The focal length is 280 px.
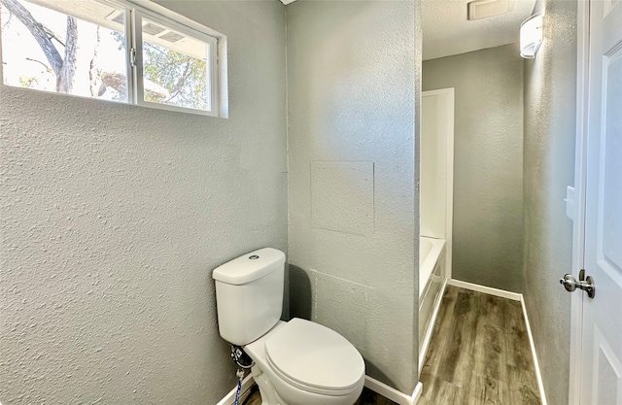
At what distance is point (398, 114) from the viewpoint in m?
1.40

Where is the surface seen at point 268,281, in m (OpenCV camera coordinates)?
(-0.22, 0.40, 1.44)

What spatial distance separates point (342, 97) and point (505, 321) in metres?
2.17

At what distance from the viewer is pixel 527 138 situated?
88.7 inches

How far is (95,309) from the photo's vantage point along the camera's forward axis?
1.00 m

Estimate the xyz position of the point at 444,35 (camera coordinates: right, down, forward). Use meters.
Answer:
(1.11, -1.39, 2.34)

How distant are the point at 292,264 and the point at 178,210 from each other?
863 mm

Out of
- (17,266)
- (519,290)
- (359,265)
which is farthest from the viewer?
(519,290)

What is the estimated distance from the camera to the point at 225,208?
143 cm

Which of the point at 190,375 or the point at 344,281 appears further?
the point at 344,281

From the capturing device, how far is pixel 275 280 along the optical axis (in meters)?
1.49

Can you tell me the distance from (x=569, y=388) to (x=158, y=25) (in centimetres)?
221

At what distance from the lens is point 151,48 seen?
3.94 ft

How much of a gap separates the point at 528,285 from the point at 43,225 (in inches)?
114

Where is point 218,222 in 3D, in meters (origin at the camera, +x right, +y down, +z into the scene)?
(-0.46, 0.10, 1.40)

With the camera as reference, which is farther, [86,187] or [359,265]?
[359,265]

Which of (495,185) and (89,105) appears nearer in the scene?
(89,105)

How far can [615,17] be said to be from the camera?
2.42ft

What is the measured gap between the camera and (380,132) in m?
1.47

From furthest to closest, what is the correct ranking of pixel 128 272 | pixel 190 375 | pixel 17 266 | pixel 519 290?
pixel 519 290
pixel 190 375
pixel 128 272
pixel 17 266

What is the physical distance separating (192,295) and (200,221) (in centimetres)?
35

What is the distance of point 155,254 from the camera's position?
1.17m

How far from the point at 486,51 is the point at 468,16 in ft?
2.32
